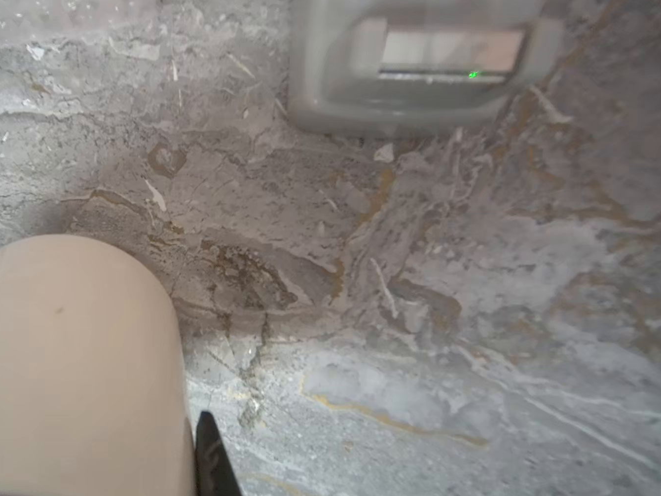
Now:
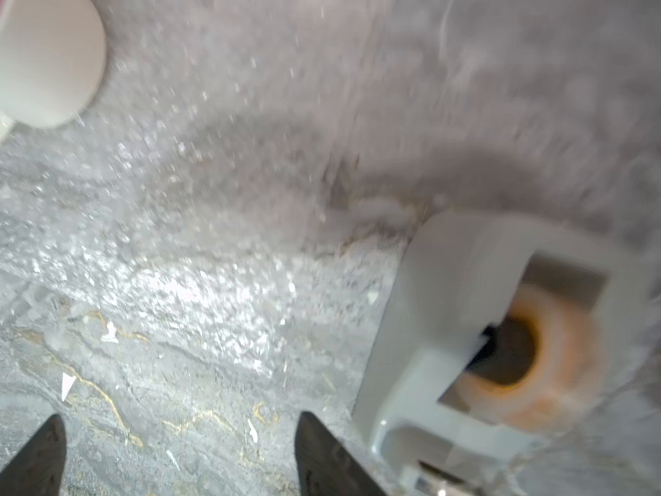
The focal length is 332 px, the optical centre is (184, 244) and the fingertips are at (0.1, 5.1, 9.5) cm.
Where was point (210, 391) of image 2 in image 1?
[84, 160]
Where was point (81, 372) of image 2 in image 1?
out of view
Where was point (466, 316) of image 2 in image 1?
out of view
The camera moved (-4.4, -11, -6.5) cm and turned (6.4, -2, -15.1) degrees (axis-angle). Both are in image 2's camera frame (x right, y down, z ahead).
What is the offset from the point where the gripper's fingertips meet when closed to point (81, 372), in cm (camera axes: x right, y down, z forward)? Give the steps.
Match in image 1: out of view, so can't triangulate
Depth ≈ 22.6 cm
Right of the camera ≈ -7.0 cm
Down from the camera ≈ 8.2 cm
From the fingertips = (right, down, depth) - fingertips = (-7.0, 8.2, 22.6) - (0.1, 5.1, 9.5) = (-7.1, 3.1, 13.1) cm
Would the fingertips close on that exact spot? no
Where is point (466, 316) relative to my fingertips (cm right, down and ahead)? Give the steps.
Match in image 1: out of view, so can't triangulate
Depth ≈ 13.0 cm
Right of the camera ≈ 11.1 cm
Down from the camera ≈ 2.6 cm
From the fingertips = (right, down, depth) - fingertips = (11.1, 2.6, 13.0) - (0.1, 5.1, 9.5) = (11.0, -2.5, 3.5) cm
Would the fingertips close on that exact spot? no
